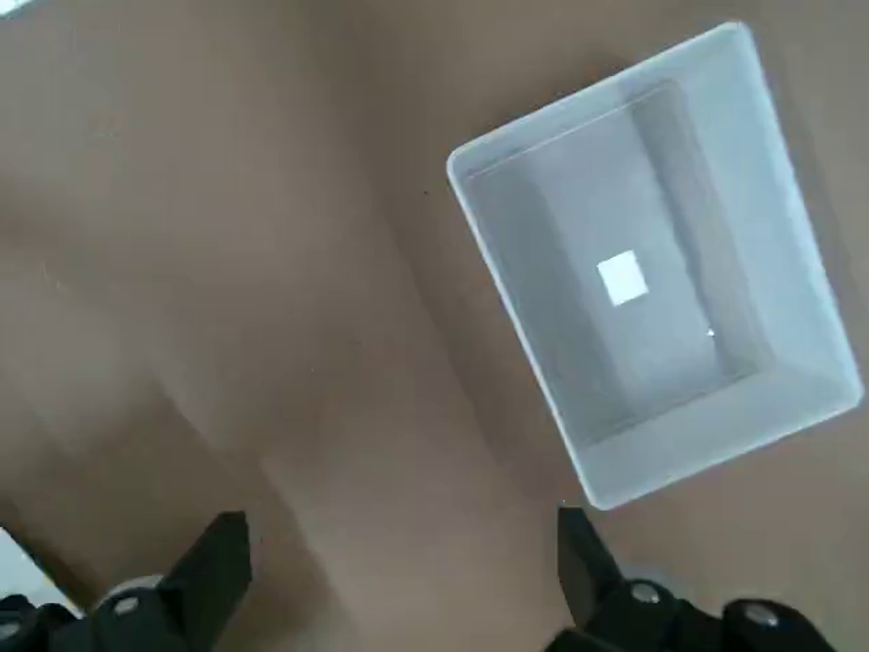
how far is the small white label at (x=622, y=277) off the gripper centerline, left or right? My estimate is 186 mm right.
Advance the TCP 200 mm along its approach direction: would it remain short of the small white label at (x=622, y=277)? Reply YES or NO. YES
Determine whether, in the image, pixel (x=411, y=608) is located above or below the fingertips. In the image, pixel (x=411, y=608) is below the fingertips.
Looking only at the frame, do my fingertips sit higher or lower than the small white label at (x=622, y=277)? The fingertips are lower in the frame.
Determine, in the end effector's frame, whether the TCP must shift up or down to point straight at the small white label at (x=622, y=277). Go up.
